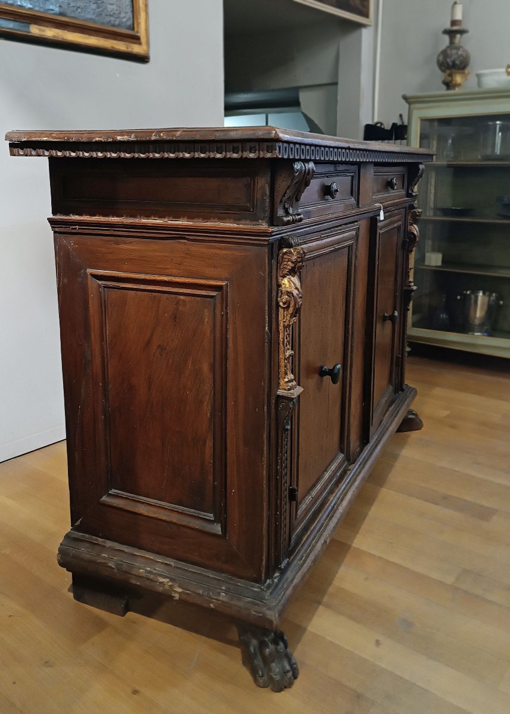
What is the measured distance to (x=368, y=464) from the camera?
79.3 inches

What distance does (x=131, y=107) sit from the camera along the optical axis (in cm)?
253

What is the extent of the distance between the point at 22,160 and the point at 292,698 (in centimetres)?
188

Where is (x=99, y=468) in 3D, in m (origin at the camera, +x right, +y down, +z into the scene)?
(-0.36, 0.26, 1.51)

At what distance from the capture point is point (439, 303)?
3723 millimetres

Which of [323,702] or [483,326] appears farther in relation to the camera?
[483,326]

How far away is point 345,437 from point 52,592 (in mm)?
872

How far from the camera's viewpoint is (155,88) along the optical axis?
2596mm

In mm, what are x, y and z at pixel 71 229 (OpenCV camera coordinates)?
(-399, -276, 1403)

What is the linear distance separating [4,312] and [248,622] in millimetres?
1468

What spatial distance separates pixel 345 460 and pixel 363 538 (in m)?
0.24

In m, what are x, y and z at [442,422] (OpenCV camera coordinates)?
(0.80, 0.28, 2.74)

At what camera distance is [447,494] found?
2.14 m

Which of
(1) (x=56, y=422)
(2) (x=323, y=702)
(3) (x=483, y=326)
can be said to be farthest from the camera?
(3) (x=483, y=326)

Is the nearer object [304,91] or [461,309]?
[461,309]

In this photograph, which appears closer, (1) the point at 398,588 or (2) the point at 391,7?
(1) the point at 398,588

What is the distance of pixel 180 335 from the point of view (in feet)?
4.38

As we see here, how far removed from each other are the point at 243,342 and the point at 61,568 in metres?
0.90

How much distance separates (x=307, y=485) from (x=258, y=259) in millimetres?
627

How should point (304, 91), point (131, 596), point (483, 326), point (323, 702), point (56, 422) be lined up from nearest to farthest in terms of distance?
point (323, 702)
point (131, 596)
point (56, 422)
point (483, 326)
point (304, 91)

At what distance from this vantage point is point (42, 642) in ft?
4.72

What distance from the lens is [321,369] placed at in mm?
1557

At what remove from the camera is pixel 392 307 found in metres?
2.35
